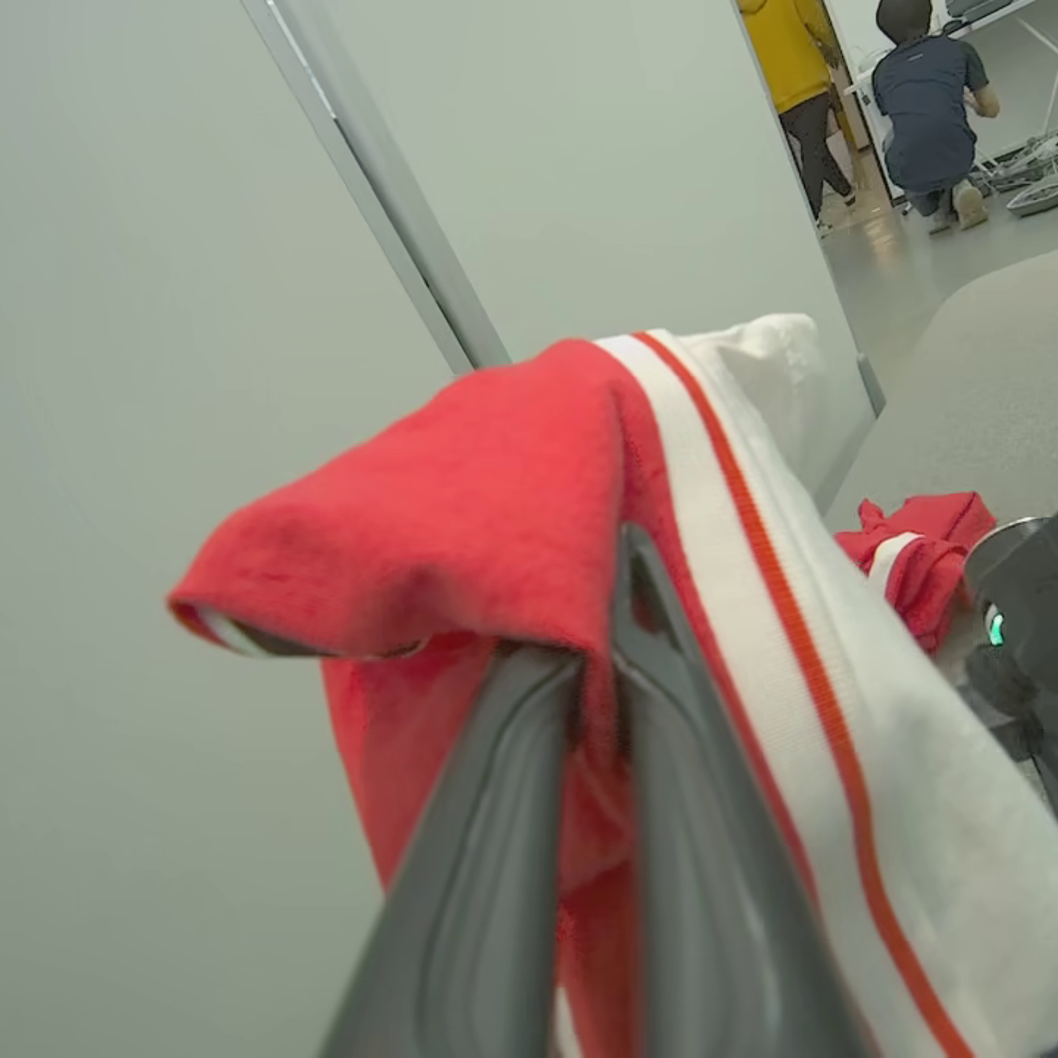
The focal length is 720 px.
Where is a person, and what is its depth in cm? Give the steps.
Position in the image: (925, 88)
Opposite edges: (887, 121), (997, 99)
Size in the image = √((997 − 887)² + (121 − 99)²) = 112 px
Actual size ≈ 48.5 cm
Distance = focal length × actual size / size in the image = 720 × 48.5 / 112 = 311.8 cm
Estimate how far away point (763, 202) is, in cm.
129.7
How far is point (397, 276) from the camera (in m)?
0.689
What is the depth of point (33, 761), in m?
0.434
